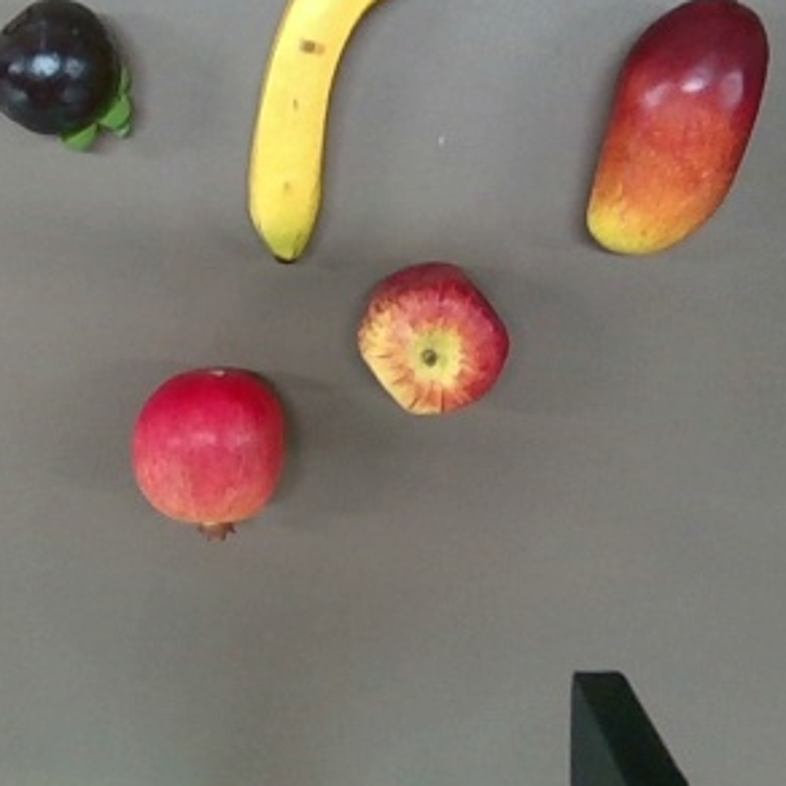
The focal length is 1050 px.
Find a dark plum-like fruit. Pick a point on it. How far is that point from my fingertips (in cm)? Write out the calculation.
Where the fingertips would meet: at (271, 699), depth ≈ 16.4 cm
Dark plum-like fruit: at (55, 68), depth ≈ 46.5 cm
Forward = object depth - fingertip depth = 46.5 - 16.4 = 30.1 cm
Right of the fingertips ≈ -11.5 cm
Down from the fingertips ≈ -16.8 cm
Distance = sqrt(forward^2 + right^2 + down^2) = sqrt(30.1^2 + (-11.5)^2 + (-16.8)^2) = 36.3 cm
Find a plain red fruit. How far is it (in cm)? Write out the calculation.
Pixel: (211, 448)
Edges: (209, 370), (209, 531)
Span in pixels = 531 - 370 = 161 px
Physical span ≈ 7.9 cm
Distance = focal length * physical span / span in pixels = 1050 * 7.9 / 161 = 51.5 cm
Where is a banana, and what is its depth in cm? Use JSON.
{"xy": [329, 65], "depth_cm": 47.4}
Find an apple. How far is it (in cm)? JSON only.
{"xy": [432, 340], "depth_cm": 48.0}
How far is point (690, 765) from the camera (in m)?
0.60
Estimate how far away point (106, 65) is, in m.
0.48
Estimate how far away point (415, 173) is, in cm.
51.8
